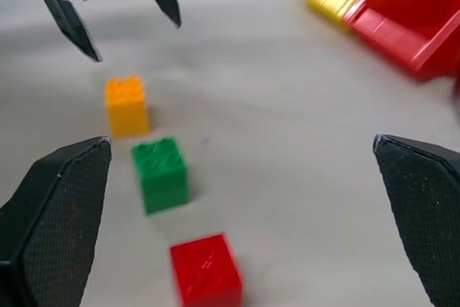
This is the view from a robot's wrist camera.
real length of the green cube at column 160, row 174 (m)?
0.045 m.
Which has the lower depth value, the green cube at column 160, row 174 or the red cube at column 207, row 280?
The red cube, it seems.
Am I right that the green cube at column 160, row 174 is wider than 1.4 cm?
Yes.
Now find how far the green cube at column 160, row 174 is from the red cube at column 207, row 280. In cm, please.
Looks like 7.2 cm.
